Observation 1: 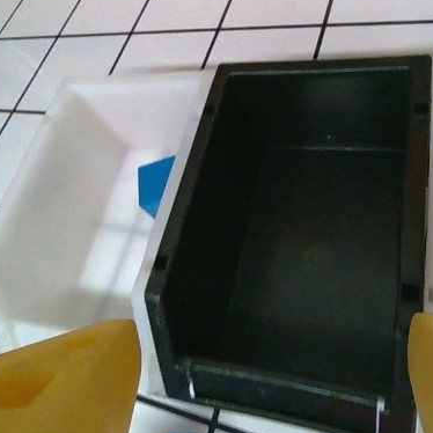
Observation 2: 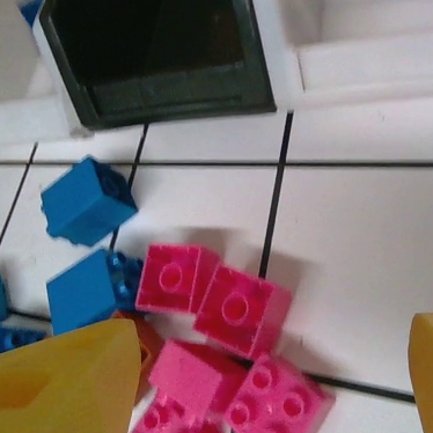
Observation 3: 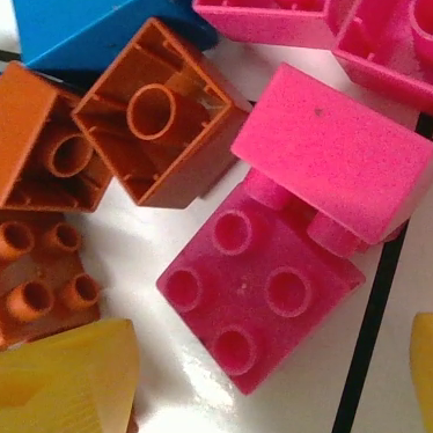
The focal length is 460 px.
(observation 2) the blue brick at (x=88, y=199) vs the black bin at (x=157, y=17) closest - the blue brick
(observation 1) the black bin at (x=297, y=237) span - 0.181 metres
